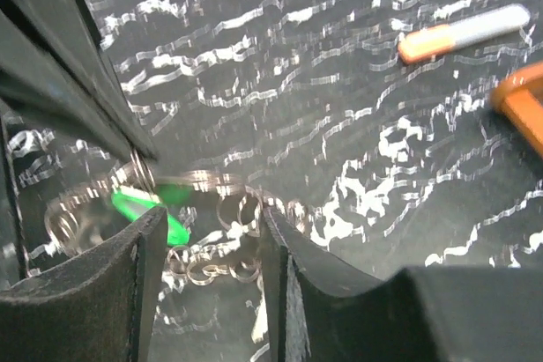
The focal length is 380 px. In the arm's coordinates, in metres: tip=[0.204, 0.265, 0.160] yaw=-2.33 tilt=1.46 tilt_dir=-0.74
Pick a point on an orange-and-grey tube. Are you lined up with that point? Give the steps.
Orange-and-grey tube: at (442, 38)
Spot straight below the gripper: (257, 306)
Gap right in the picture ≈ 0.186 m
Gap up in the picture ≈ 0.223 m
Picture right, in the arm's axes = (cos(yaw), sin(yaw)) = (cos(-2.33), sin(-2.33)) = (-0.688, -0.725)
Picture up, in the arm's axes = (-sin(yaw), cos(yaw)) = (0.725, -0.688)
Move = gap right · picture right + gap up · picture up = 0.186 · (-0.688, -0.725) + 0.223 · (0.725, -0.688) = (0.034, -0.288) m
Goal = tip + move = (0.204, 0.265) + (0.034, -0.288) = (0.238, -0.023) m
Distance to move = √(0.034² + (-0.288)²) = 0.290 m
Lined up (within 0.02 m)? 0.290 ≥ 0.02, so no
